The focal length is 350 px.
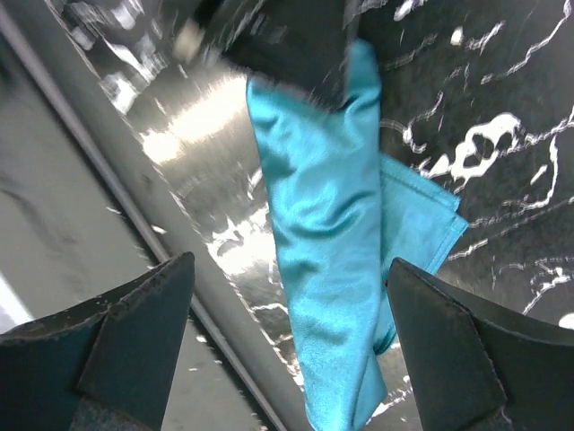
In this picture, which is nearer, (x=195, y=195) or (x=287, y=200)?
(x=287, y=200)

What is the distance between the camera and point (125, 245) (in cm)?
24.9

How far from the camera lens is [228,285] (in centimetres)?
24.7

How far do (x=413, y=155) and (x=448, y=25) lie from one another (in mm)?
72

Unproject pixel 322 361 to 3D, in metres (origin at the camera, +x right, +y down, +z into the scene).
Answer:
(0.017, 0.077, 0.191)

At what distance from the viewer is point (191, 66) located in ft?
0.712

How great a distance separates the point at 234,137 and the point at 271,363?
162mm

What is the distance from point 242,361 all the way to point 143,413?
16.9 centimetres

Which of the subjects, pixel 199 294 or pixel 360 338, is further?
pixel 199 294

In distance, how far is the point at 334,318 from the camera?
0.619 feet

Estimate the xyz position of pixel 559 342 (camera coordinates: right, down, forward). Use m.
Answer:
(0.048, 0.022, 0.062)

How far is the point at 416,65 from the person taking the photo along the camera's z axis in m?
0.198

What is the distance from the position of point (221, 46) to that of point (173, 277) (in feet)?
0.279

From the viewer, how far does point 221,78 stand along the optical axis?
21.6 centimetres

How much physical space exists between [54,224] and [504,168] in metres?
0.302

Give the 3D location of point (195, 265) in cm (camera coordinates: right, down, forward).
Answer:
(-6.7, 3.3, 24.9)

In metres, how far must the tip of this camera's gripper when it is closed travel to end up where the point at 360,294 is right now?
0.058

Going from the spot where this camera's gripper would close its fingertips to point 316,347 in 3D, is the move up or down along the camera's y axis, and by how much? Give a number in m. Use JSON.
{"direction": "down", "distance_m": 0.051}

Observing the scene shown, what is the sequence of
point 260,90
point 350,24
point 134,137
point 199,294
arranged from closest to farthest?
point 350,24
point 260,90
point 134,137
point 199,294

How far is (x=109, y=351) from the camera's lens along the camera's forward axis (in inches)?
3.24

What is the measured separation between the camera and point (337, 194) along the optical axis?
0.608 feet

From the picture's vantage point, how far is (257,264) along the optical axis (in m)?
0.239

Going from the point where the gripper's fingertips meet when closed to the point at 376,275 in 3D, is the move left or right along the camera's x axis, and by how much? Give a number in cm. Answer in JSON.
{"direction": "right", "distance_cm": 4.8}

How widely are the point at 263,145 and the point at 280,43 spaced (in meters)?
0.061

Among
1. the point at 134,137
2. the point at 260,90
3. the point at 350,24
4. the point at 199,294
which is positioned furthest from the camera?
the point at 199,294

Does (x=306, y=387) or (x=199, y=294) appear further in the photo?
(x=199, y=294)

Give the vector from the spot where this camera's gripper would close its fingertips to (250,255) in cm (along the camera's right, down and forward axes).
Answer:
(-2.5, 0.5, 8.9)
